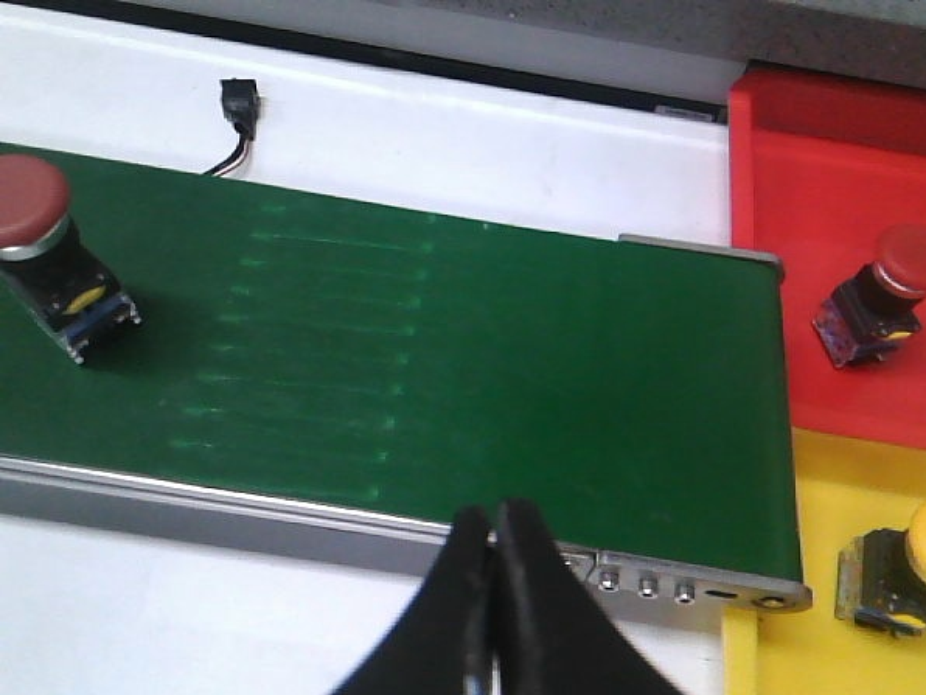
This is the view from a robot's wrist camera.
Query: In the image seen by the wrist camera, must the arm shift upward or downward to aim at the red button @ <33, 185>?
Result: up
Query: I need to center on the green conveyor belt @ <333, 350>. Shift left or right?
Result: left
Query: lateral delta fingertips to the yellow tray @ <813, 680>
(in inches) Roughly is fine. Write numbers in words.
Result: right by five inches
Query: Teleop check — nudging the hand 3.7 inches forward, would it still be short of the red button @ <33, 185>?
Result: yep
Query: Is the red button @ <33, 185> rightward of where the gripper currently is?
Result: nope
